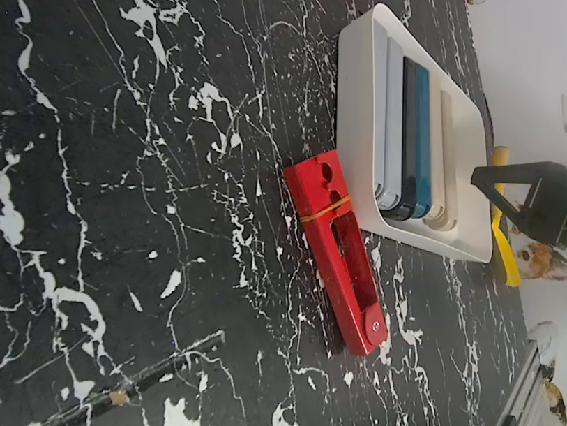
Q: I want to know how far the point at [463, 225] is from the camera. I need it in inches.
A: About 20.5 inches.
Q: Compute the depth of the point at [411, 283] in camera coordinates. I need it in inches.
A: About 17.7 inches.
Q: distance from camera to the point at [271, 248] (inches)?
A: About 12.5 inches.
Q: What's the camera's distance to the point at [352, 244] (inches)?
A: About 13.8 inches.
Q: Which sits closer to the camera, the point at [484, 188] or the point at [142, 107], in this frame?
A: The point at [142, 107].
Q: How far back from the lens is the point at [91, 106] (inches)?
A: About 9.5 inches.
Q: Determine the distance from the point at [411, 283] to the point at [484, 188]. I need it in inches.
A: About 4.4 inches.
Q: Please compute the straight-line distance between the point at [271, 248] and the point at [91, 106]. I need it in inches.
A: About 5.1 inches.
